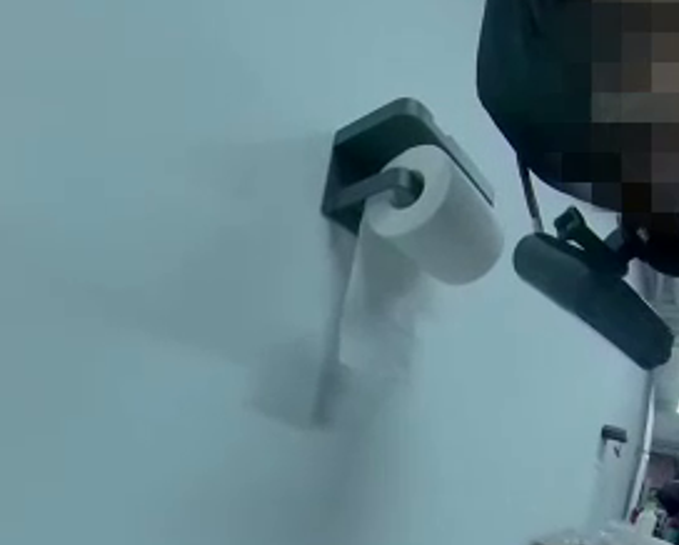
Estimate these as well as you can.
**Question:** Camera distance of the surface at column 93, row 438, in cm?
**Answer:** around 20.1 cm

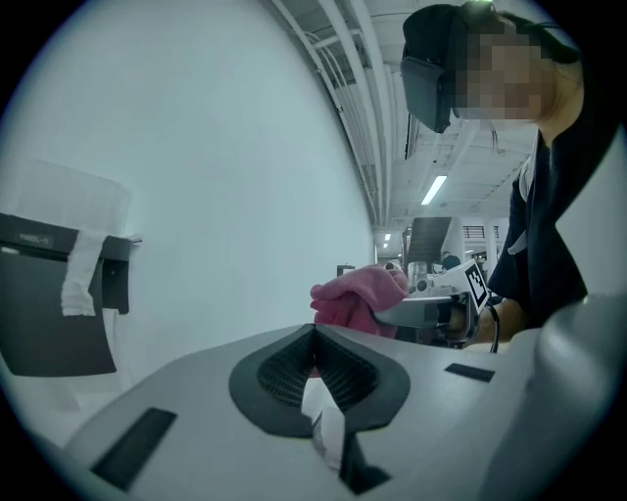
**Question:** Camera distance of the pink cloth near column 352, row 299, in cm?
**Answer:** around 12.7 cm

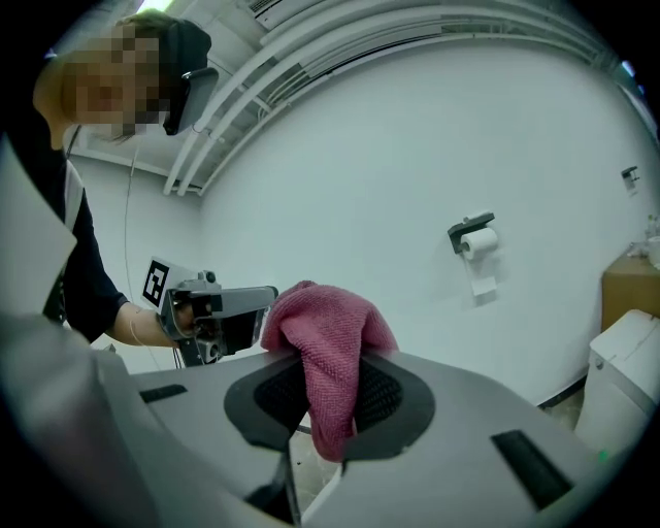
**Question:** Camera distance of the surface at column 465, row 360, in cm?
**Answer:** around 48.0 cm

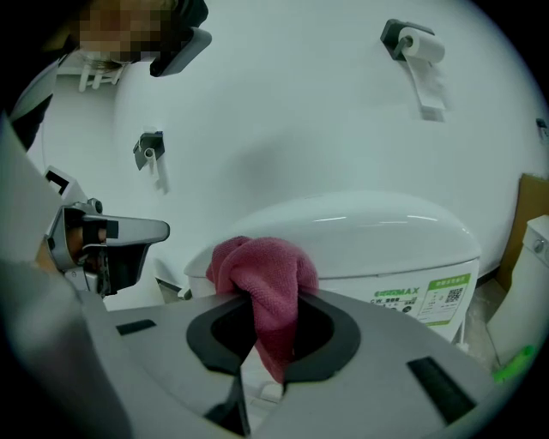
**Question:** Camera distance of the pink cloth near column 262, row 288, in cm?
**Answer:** around 7.8 cm

